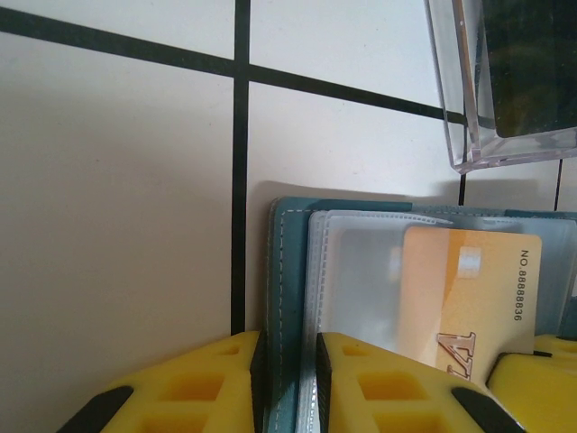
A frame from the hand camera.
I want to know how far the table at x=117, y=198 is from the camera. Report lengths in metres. 0.07 m
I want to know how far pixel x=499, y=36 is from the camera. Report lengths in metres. 0.13 m
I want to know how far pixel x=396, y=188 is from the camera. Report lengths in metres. 0.12 m
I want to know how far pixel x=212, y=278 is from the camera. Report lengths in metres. 0.09 m
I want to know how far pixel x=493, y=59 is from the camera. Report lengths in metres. 0.13 m
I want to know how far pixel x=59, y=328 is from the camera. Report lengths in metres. 0.07 m
